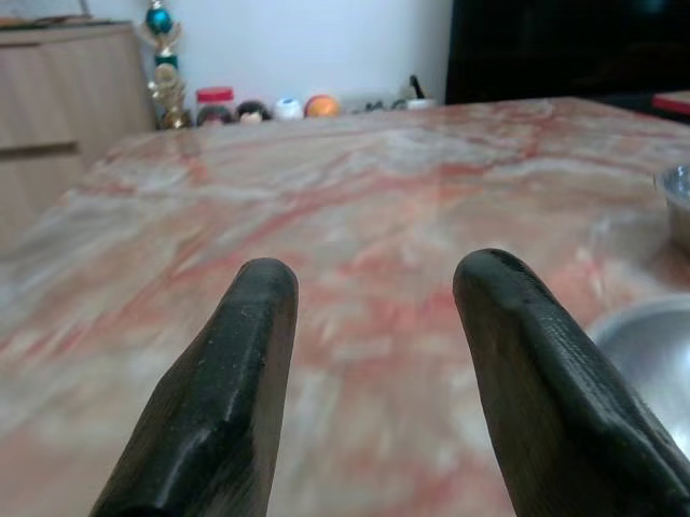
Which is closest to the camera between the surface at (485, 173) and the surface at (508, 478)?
the surface at (508, 478)
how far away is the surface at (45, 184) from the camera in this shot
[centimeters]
77.5cm
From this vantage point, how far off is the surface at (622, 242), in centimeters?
33.4cm
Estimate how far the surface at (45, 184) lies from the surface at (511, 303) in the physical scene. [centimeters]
91.0cm
